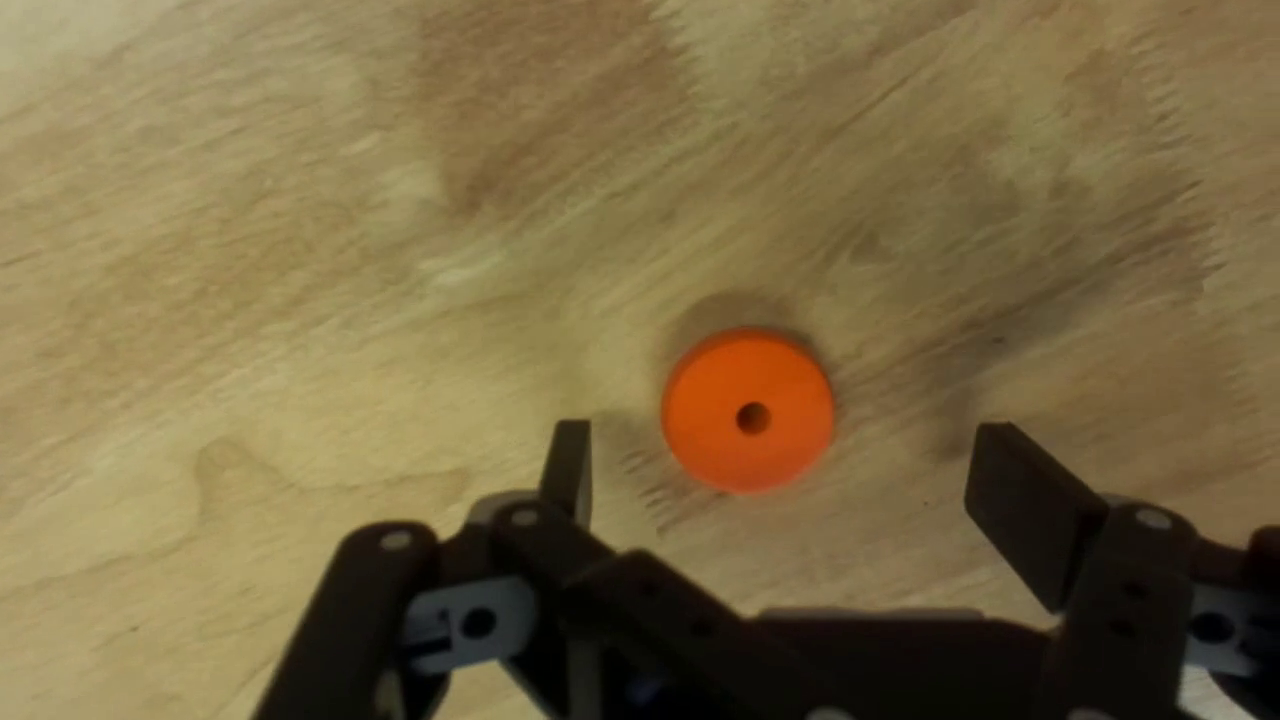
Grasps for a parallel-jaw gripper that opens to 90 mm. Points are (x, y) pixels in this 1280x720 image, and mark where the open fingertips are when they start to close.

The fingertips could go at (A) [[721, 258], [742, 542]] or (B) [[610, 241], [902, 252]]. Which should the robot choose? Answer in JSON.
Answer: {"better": "A", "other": "misses"}

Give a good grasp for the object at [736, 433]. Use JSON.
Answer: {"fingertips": [[619, 446], [874, 366]]}

